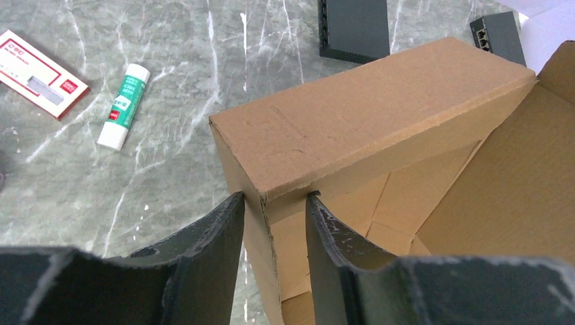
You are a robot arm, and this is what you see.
longest dimension the glue stick
Report lengths in centimetres.
8.0

Range to the box @ (49, 86) in centimetres?
24.4

